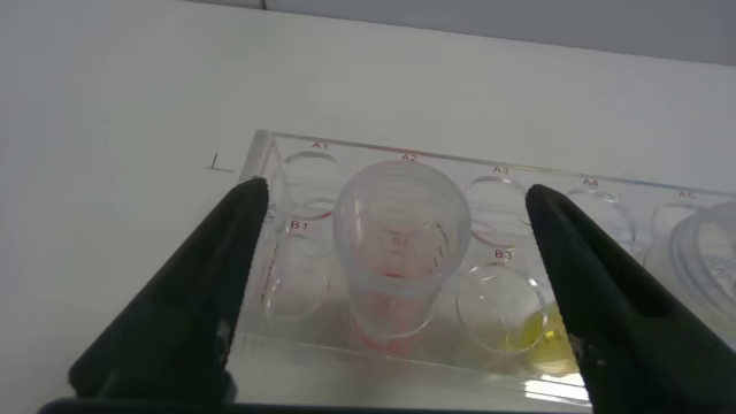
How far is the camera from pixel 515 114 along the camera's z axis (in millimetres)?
254

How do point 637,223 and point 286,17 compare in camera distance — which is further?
point 286,17

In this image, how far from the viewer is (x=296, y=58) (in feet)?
0.882

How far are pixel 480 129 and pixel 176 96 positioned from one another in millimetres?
204

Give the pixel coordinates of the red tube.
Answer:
(396, 248)

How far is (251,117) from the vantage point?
242mm

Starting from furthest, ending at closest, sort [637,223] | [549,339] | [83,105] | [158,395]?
1. [83,105]
2. [637,223]
3. [549,339]
4. [158,395]

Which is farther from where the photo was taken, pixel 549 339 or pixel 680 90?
pixel 680 90

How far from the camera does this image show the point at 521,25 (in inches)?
11.06

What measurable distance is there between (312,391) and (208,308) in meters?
0.109

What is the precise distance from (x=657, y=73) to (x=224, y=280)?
1.117 feet

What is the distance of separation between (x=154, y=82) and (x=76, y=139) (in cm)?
6.1

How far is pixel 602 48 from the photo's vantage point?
287mm

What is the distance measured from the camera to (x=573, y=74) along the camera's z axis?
275 mm

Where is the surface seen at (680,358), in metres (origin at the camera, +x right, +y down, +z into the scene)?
(0.058, 0.027, 0.069)

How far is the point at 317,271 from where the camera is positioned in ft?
0.628

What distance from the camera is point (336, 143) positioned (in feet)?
0.767

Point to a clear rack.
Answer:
[288,155]

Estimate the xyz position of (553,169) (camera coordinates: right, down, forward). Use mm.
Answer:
(119, -26, 234)
